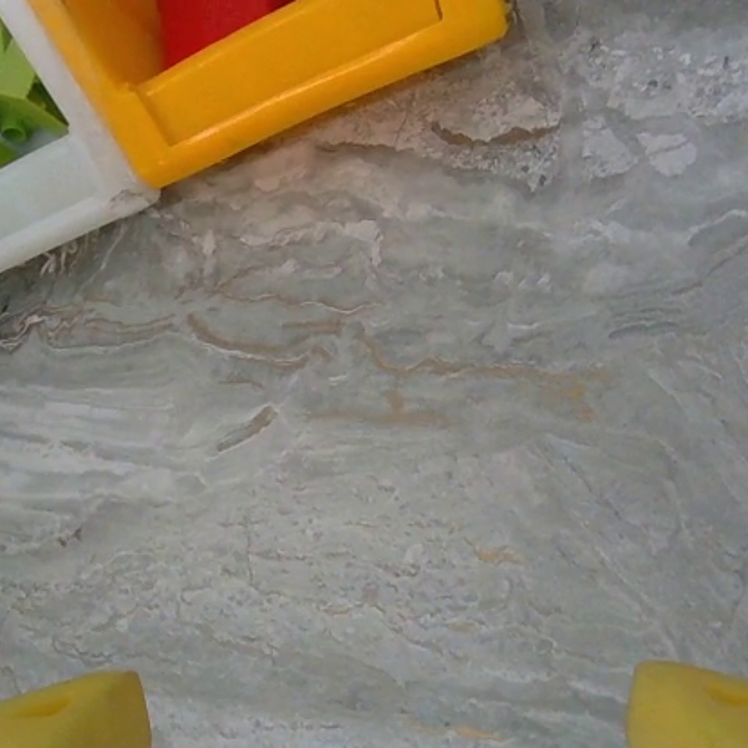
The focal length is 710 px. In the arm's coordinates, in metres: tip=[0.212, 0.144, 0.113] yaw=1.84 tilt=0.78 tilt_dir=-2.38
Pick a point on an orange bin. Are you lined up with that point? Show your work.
Orange bin: at (308, 58)
Spot straight below the gripper: (551, 647)
Offset right in the image ≈ -0.044 m
Offset up in the image ≈ 0.157 m
Image right, in the arm's axes = (cos(yaw), sin(yaw)) = (cos(1.84), sin(1.84)) = (-0.266, 0.964)
Image up, in the arm's axes = (-sin(yaw), cos(yaw)) = (-0.964, -0.266)
Move = offset right × image right + offset up × image up = -0.044 × (-0.266, 0.964) + 0.157 × (-0.964, -0.266) = (-0.140, -0.084) m
Goal = tip + move = (0.212, 0.144) + (-0.140, -0.084) = (0.072, 0.060) m
Length of the move = √((-0.140)² + (-0.084)²) = 0.163 m
Lined up (within 0.02 m)? 0.163 ≥ 0.02, so no
